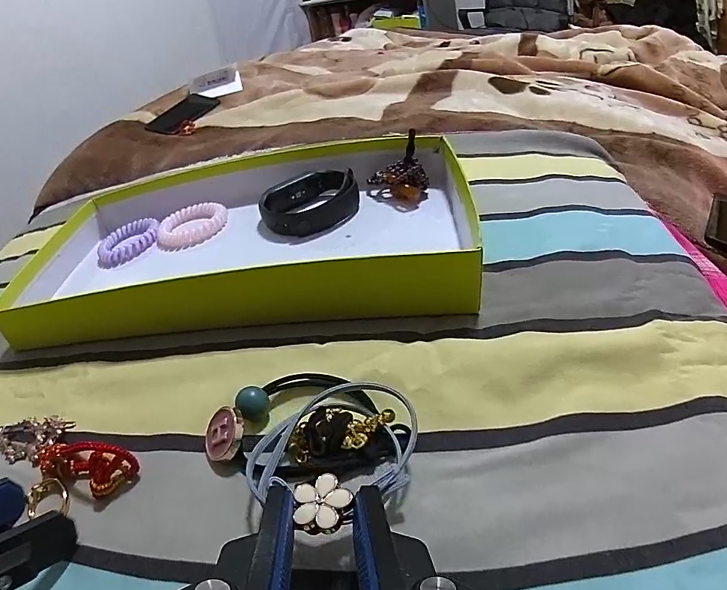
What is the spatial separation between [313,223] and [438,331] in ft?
0.361

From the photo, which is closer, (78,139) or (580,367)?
(580,367)

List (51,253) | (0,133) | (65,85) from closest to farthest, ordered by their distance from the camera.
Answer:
1. (51,253)
2. (0,133)
3. (65,85)

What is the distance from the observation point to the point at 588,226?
24.5cm

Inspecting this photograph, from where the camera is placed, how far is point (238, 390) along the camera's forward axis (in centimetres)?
17.7

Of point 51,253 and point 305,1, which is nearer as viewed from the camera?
point 51,253

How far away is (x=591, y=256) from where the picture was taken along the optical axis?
0.725 ft

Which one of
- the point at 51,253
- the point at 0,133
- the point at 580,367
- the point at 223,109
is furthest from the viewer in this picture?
the point at 0,133

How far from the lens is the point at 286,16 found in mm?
2166

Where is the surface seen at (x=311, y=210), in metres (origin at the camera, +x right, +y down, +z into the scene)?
(-0.029, -0.049, 0.262)

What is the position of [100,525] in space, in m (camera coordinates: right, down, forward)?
(-0.096, 0.081, 0.132)

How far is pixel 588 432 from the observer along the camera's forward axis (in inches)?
5.59

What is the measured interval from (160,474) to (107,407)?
0.052 metres

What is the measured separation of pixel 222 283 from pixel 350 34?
5.124 feet

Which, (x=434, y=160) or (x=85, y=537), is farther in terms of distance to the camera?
(x=434, y=160)

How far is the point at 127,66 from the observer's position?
146.9 centimetres

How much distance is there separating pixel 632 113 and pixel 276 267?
70.6 cm

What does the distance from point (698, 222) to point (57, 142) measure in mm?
1732

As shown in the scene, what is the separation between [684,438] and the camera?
13.2 cm

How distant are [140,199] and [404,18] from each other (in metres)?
2.267

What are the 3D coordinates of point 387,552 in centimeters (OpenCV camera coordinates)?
(0.6, 5.1, 8.2)

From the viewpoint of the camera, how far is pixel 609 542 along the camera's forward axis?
0.110 meters

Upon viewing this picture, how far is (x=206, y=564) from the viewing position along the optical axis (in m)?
0.120
